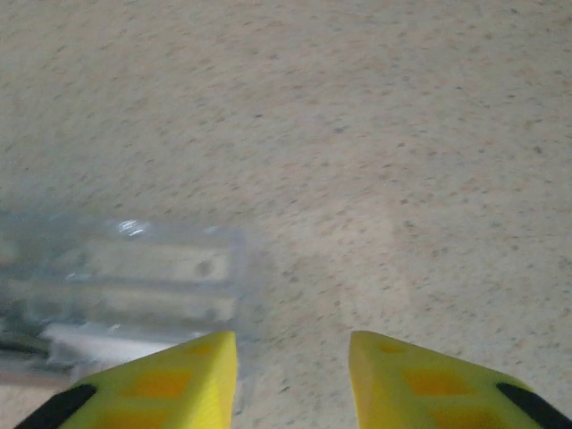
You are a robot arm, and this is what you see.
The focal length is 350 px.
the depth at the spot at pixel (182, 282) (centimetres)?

23.5 centimetres

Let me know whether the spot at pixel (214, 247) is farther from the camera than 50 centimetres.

no

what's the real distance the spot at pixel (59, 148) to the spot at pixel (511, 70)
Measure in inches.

13.0 inches

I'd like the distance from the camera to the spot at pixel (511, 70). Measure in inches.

9.7 inches

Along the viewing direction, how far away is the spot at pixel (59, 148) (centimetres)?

25.3 centimetres

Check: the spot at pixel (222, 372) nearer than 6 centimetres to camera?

no

